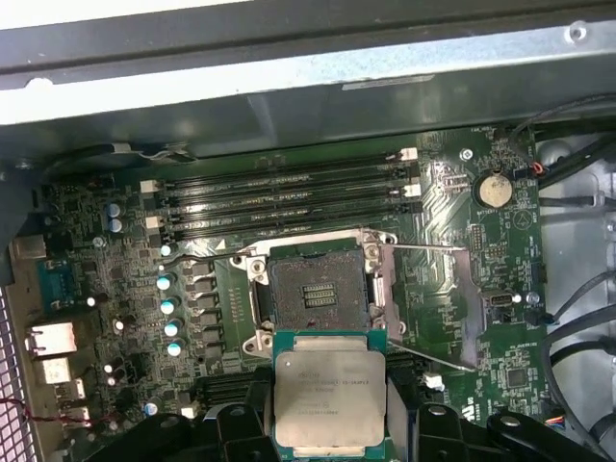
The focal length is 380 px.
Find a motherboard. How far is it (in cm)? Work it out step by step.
Location: (174, 265)
Endpoints: (40, 315), (543, 269)
Apparent size = sqrt((543 - 40)^2 + (315 - 269)^2) = 505 px
Physical size ≈ 30.5 cm
Depth = focal length * physical size / apparent size = 380 * 30.5 / 505 = 23.0 cm
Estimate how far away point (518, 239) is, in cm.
23.9
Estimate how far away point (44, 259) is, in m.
0.226
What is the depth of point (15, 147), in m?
0.148
